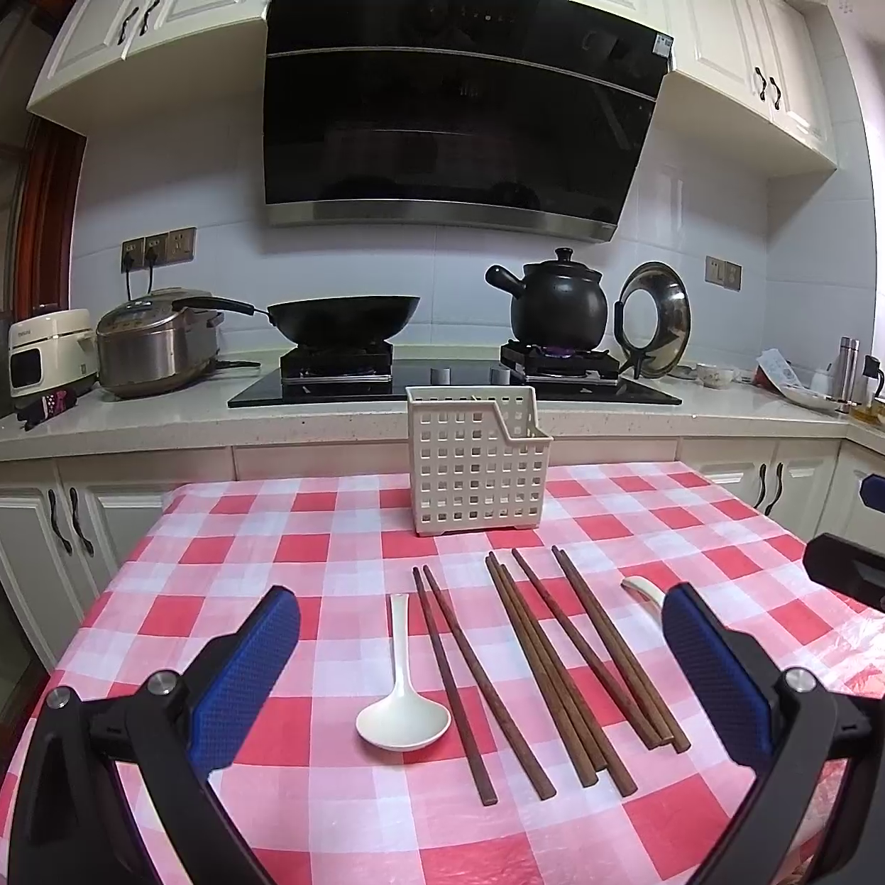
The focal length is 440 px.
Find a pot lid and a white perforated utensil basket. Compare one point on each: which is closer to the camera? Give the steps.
Pot lid: pixel (654, 320), depth ≈ 100.4 cm
White perforated utensil basket: pixel (477, 462), depth ≈ 44.7 cm
Depths: 44.7 < 100.4
Answer: white perforated utensil basket
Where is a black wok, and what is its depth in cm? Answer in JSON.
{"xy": [342, 316], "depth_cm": 71.0}
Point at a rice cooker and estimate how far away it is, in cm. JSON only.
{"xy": [154, 341], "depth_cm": 65.5}
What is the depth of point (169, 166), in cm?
77.0
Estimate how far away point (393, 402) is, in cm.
64.1
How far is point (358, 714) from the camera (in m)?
0.24
